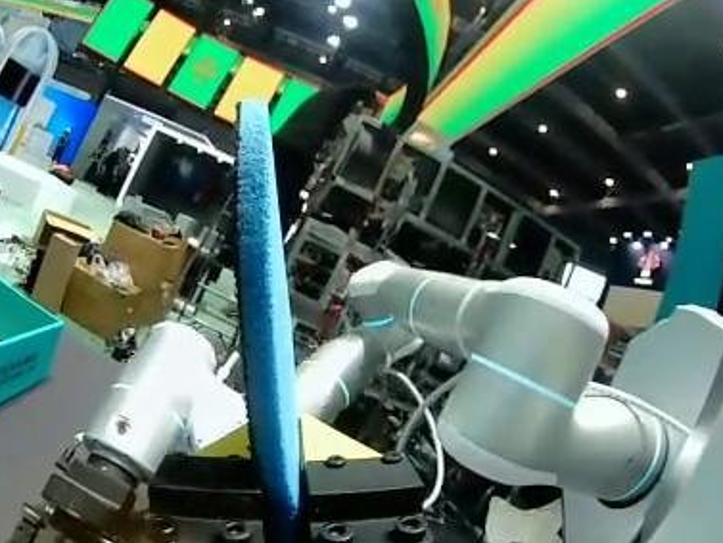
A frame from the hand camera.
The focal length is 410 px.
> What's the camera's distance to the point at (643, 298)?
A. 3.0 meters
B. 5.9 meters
B
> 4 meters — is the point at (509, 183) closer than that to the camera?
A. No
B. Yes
A
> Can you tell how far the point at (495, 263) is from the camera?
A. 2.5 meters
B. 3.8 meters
A
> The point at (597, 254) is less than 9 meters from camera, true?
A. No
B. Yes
B
